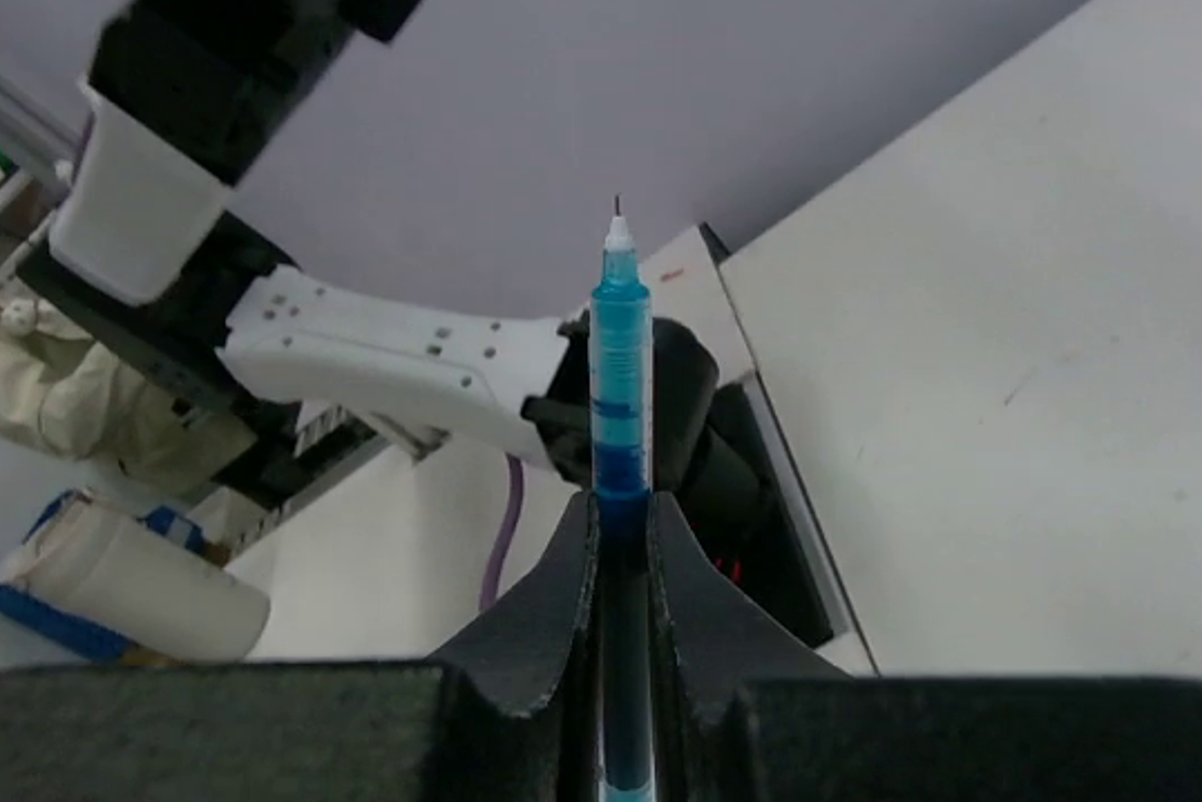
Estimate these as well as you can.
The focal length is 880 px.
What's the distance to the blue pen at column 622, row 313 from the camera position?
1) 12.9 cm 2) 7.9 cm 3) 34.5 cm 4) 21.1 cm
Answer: 1
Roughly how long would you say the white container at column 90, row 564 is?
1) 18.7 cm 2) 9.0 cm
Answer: 1
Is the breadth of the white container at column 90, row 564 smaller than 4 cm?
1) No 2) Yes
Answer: 1
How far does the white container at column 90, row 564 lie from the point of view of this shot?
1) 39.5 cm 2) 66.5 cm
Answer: 2
